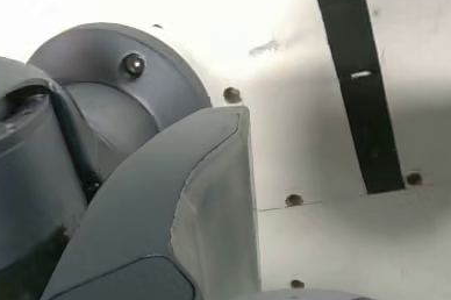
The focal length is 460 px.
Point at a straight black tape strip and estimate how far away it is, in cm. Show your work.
Pixel: (346, 37)
Edges: (328, 42), (372, 32)
Size in pixels = sqrt((372 - 328)^2 + (42 - 32)^2) = 45 px
Actual size: about 1.9 cm
Depth = focal length * actual size / size in pixels = 460 * 1.9 / 45 = 19.4 cm
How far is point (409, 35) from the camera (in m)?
0.198
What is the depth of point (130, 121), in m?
0.208
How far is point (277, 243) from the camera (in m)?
0.273
